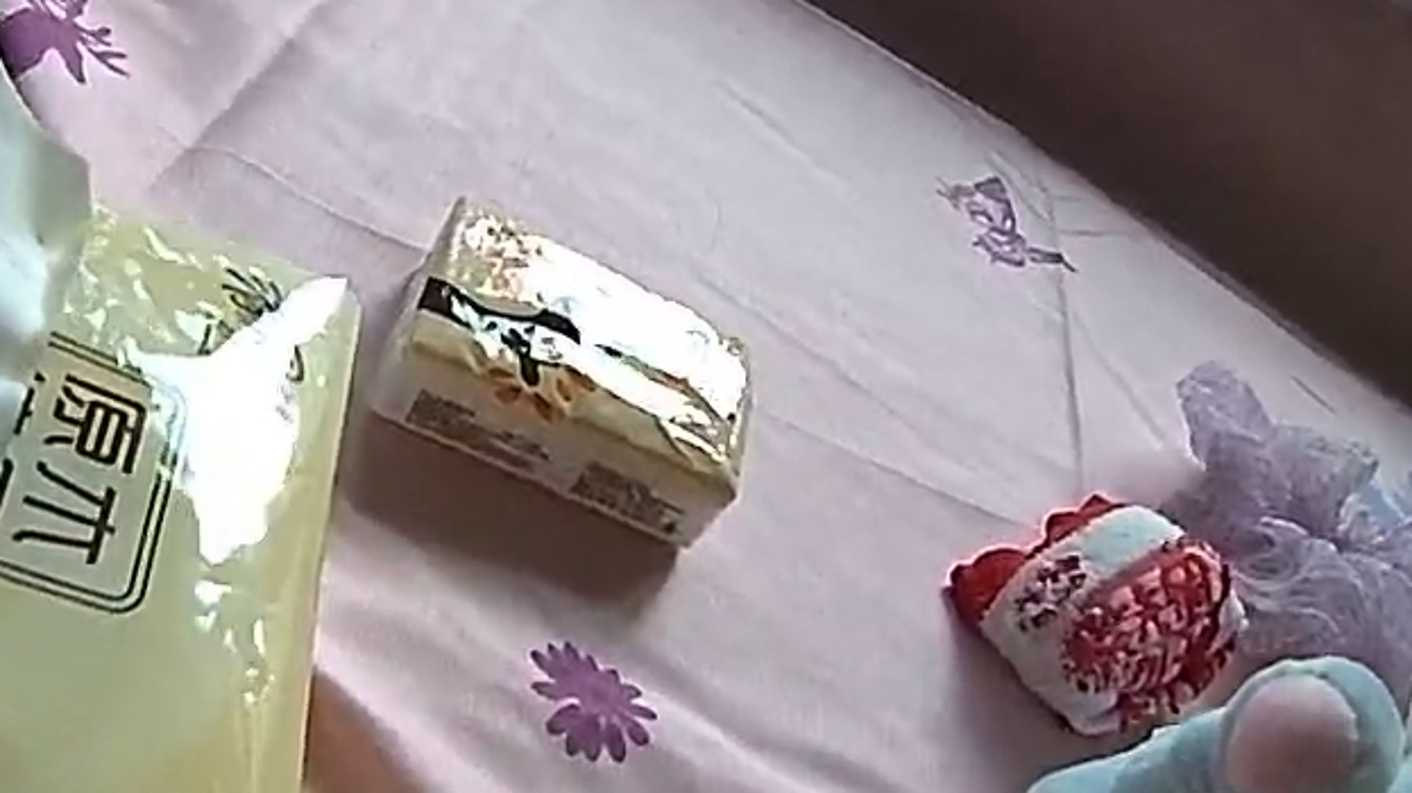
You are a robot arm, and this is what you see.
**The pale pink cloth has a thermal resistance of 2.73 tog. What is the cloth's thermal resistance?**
2.73 tog

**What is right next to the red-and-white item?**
A purple scrunched, gauzy item

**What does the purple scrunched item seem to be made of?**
Sheer, gauzy fabric or mesh

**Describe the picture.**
Two shiny plastic-wrapped packs, a small red-and-white item and a purple gauzy bundle lie on a pale pink cloth with purple prints, with parts of a gripper at the edges.

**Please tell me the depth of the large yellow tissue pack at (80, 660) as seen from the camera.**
Approx. 150mm.

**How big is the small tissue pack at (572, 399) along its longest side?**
Approx. 75mm.

